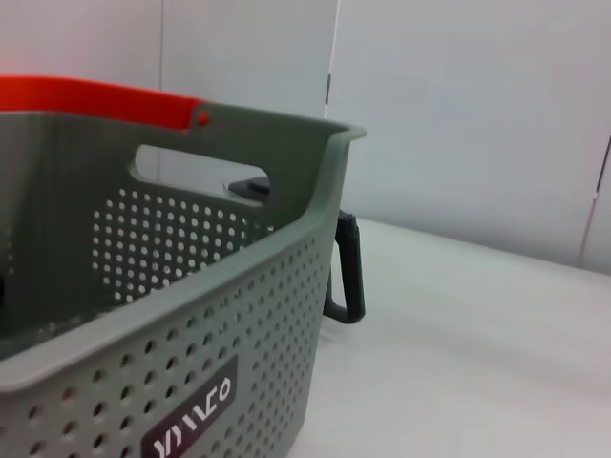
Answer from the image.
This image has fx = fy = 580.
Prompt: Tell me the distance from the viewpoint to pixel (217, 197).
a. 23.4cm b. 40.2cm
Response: b

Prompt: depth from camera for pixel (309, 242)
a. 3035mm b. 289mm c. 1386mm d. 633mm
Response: b

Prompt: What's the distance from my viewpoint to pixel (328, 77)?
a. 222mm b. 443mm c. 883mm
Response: c

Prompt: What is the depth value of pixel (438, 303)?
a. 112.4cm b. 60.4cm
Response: b

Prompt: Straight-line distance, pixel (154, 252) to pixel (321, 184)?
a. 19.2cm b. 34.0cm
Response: a

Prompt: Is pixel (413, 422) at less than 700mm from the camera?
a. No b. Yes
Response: b

